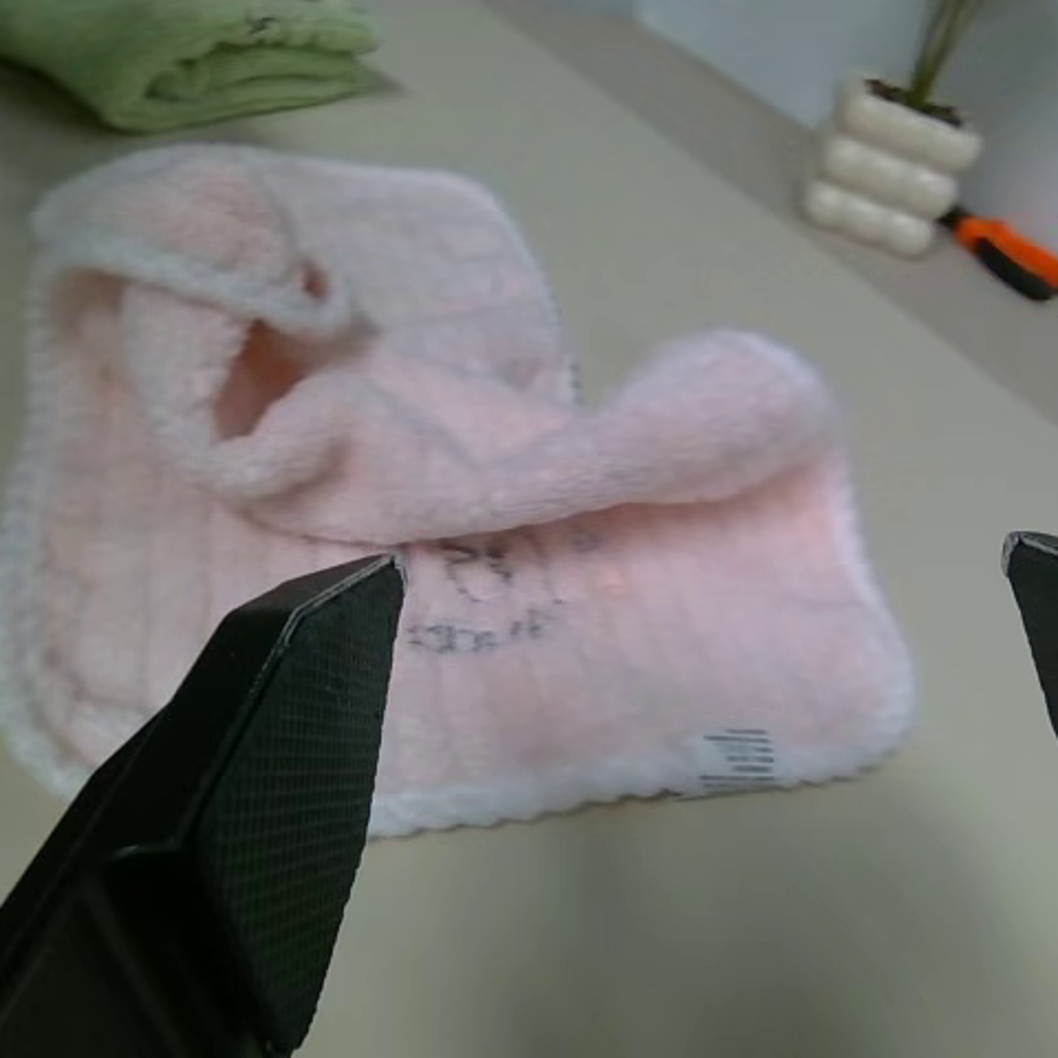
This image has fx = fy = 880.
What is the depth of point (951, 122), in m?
0.525
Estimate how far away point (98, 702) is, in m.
0.181
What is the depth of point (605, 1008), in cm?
16.3
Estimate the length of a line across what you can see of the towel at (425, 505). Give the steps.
Actual span ≈ 24.6 cm
Edge pixels: (16, 455), (867, 559)
Apparent span = sqrt((867 - 16)^2 + (559 - 455)^2) = 857 px
